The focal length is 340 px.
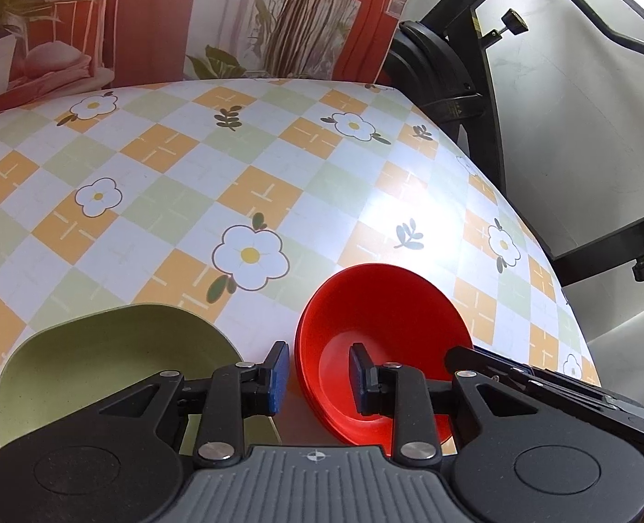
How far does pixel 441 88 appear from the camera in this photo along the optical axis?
2.066 feet

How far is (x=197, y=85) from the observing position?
35.6cm

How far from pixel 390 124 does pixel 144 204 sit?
326 mm

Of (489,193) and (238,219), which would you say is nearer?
(238,219)

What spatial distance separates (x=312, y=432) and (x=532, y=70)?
3.168ft

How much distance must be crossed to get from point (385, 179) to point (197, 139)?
0.647ft

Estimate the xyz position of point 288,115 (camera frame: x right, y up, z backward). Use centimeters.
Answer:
(-3.8, 16.7, -36.6)

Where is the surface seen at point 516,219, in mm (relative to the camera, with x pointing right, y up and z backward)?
(287, 63, -446)

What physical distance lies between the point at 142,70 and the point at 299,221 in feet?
1.247

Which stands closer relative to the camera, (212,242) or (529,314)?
(212,242)

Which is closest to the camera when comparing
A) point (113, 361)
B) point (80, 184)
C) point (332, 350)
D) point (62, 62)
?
point (113, 361)

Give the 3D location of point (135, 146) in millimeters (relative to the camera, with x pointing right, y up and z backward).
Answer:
(-173, 108, -273)

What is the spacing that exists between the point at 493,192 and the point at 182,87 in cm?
44.4

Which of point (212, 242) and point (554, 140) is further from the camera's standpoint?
point (554, 140)

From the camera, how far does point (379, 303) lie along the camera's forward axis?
0.220 meters

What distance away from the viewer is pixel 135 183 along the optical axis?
25.2 cm

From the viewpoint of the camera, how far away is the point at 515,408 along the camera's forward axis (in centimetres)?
7.3

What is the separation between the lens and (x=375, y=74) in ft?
2.062

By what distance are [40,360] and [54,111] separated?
0.295m

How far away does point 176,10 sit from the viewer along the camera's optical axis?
35.4 cm

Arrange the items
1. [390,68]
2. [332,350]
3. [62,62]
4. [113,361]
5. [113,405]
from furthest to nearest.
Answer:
1. [390,68]
2. [62,62]
3. [332,350]
4. [113,361]
5. [113,405]

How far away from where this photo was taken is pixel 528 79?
0.700 metres

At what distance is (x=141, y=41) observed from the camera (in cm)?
36.9
